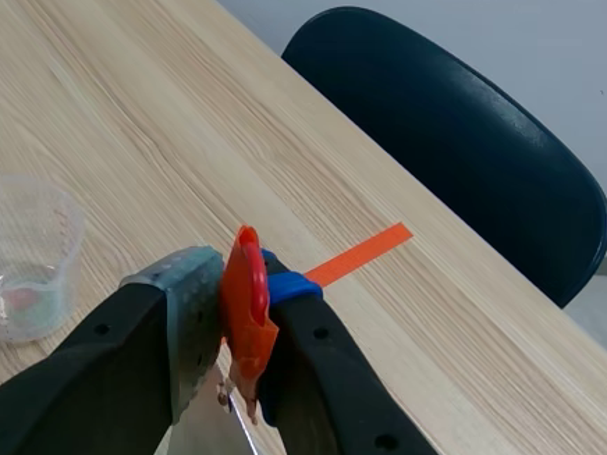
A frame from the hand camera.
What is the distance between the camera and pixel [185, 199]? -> 19.5 inches.
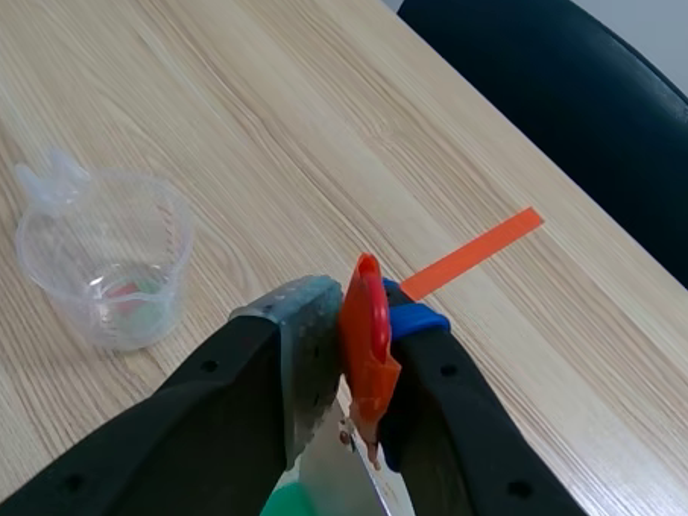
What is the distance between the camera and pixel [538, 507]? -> 2.4 inches.
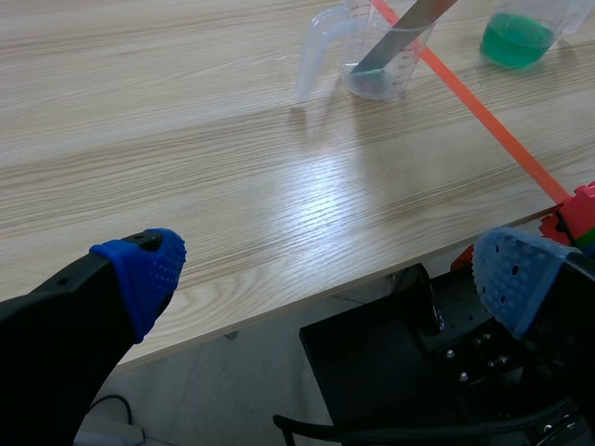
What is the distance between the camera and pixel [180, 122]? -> 13.9 inches.
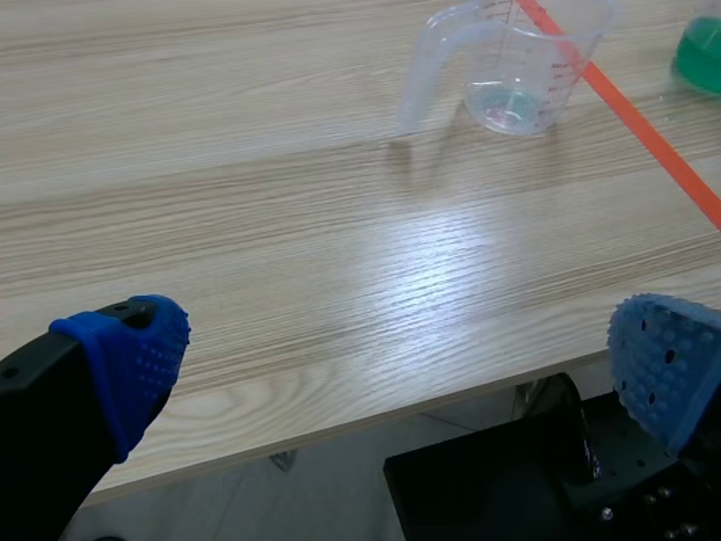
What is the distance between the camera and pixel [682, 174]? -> 15.2 inches.
